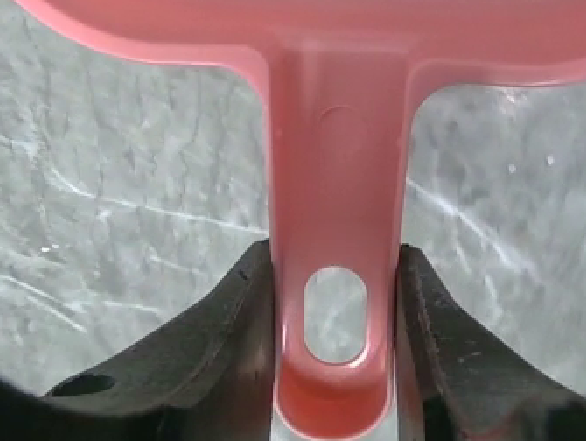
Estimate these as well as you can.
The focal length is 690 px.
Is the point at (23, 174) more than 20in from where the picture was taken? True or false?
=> false
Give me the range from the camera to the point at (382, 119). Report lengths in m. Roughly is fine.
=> That's 0.13m.
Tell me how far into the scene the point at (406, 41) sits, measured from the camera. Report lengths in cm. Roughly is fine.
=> Roughly 12cm from the viewpoint.
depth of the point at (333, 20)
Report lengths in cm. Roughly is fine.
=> Around 13cm.
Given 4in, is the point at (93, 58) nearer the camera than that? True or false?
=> false
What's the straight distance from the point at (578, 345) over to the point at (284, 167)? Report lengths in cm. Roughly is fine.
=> Looks like 14cm.
